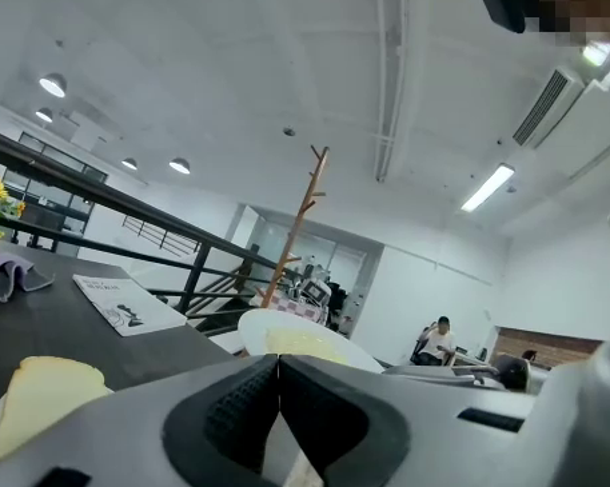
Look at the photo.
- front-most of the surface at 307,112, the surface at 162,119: The surface at 307,112
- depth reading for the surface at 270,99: 3.00 m
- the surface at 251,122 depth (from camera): 3.59 m
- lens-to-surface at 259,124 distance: 3.64 m
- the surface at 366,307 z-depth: 3.61 m
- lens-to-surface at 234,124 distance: 3.70 m
